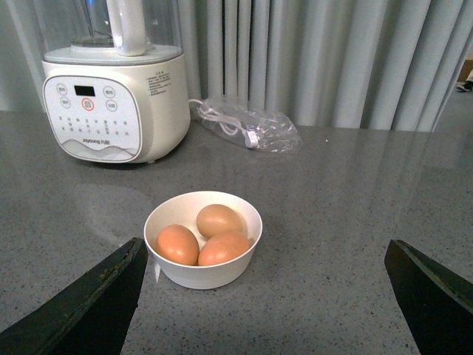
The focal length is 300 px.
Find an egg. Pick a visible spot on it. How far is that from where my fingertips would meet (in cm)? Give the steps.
Where the fingertips would meet: at (260, 247), depth ≈ 10.0 cm
Egg: at (176, 244), depth ≈ 28.4 cm
Ahead = object depth - fingertip depth = 28.4 - 10.0 = 18.4 cm
Right of the fingertips ≈ -6.7 cm
Down from the fingertips ≈ 3.9 cm
Distance = sqrt(ahead^2 + right^2 + down^2) = sqrt(18.4^2 + (-6.7)^2 + 3.9^2) = 20.0 cm
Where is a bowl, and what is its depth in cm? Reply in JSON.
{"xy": [179, 210], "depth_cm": 34.3}
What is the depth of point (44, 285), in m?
0.291
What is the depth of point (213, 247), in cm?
27.9
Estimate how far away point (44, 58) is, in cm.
42.6
